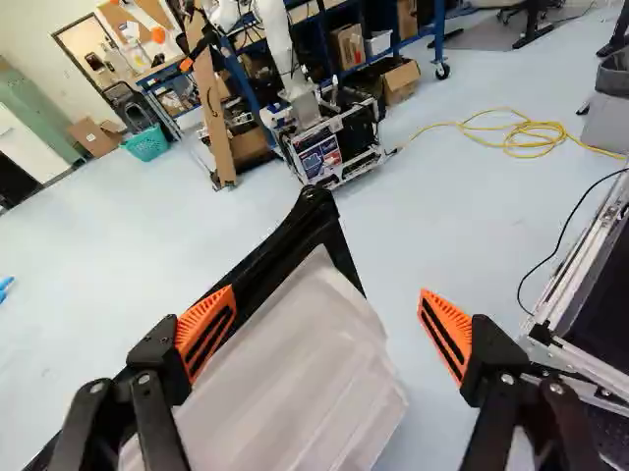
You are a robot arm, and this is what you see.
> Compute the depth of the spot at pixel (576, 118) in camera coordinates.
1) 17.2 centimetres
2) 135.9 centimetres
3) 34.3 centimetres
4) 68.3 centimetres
2) 135.9 centimetres
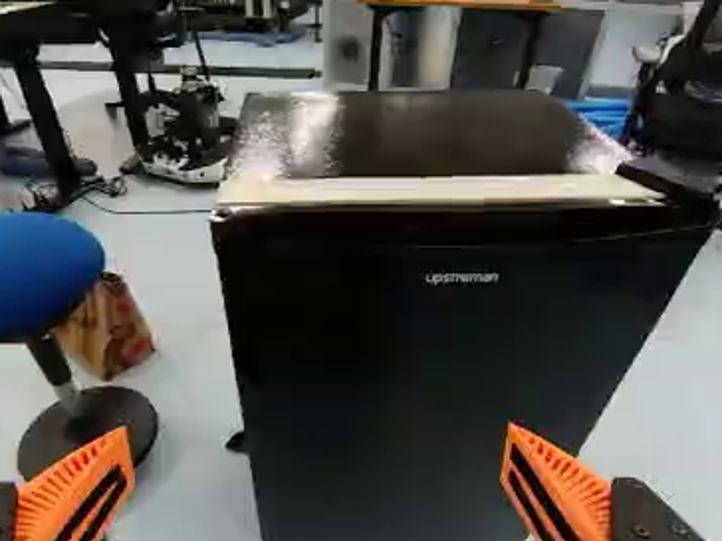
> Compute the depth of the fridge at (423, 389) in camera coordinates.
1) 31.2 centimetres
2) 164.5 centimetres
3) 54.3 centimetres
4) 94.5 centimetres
3) 54.3 centimetres
